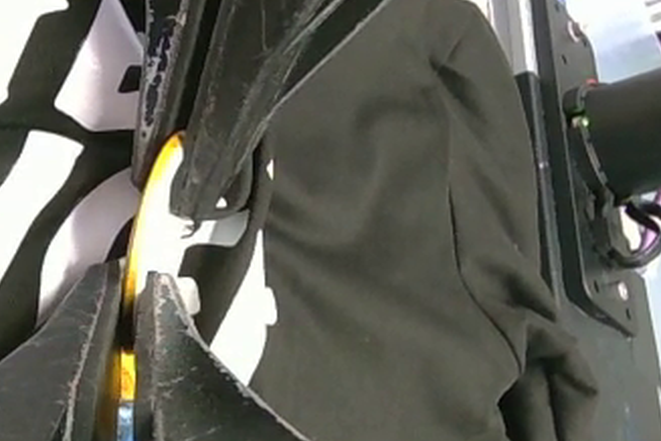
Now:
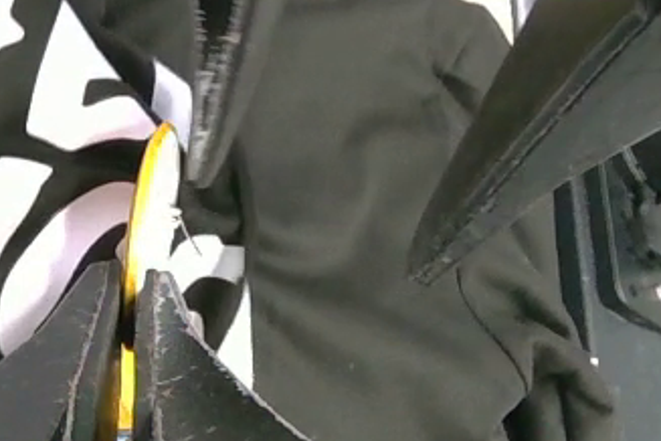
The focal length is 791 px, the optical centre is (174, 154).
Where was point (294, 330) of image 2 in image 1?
[314, 301]
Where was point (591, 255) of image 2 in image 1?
[557, 252]
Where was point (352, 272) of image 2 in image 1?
[363, 248]
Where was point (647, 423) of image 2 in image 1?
[608, 415]
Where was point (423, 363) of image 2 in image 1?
[429, 341]
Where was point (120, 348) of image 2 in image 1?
on the gripper
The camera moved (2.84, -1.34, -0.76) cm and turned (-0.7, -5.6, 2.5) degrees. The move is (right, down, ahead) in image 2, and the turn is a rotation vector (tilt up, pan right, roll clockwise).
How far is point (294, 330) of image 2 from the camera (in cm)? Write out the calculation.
Same point in image 1: (314, 301)
Lens distortion: small
With the camera's turn undone = (314, 301) rotated by (0.7, 5.6, -2.5) degrees = (401, 286)
Parallax in x = 401 − 294 = 107 px
Pixels from centre = 401 − 174 = 227 px
Depth = (focal length × move right − pixels from centre × move ahead) ÷ parallax = (791 × 2.84 − 227 × (-0.76)) ÷ 107 = (2246.44 − (-172.52)) ÷ 107 = 2418.96 ÷ 107 = 22.6 cm
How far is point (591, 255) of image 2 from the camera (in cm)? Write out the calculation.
Same point in image 1: (557, 252)
Lens distortion: small
With the camera's turn undone = (557, 252) rotated by (0.7, 5.6, -2.5) degrees = (661, 228)
Parallax in x = 661 − 591 = 70 px
Pixels from centre = 661 − 174 = 487 px
Depth = (focal length × move right − pixels from centre × move ahead) ÷ parallax = (791 × 2.84 − 487 × (-0.76)) ÷ 70 = (2246.44 − (-370.12)) ÷ 70 = 2616.56 ÷ 70 = 37.4 cm
